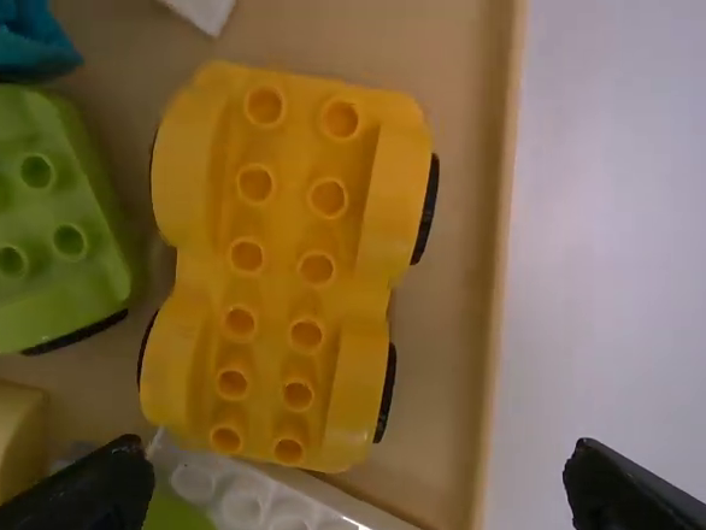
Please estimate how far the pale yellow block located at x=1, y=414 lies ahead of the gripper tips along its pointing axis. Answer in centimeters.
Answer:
4cm
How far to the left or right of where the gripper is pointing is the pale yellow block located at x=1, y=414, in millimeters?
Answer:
left by 102mm
